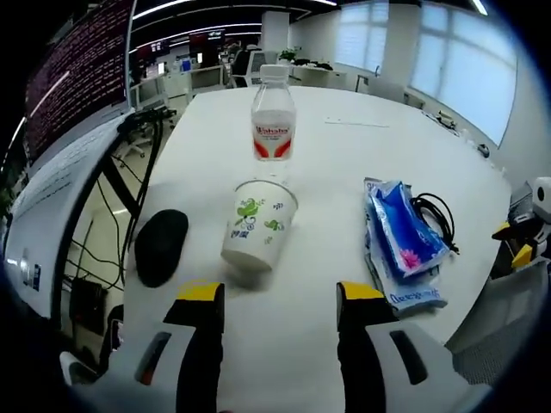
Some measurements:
Query: quick check: the bench near (344, 156) or the spot at pixel (424, 151) closer to cam?
Result: The bench near (344, 156)
Query: Distance, the black mouse near (160, 246) to the bench near (344, 156)?
Result: 36.3 cm
Query: Depth-wise, the spot at pixel (320, 355) or the black mouse near (160, 246): which comes first?
Result: The spot at pixel (320, 355)
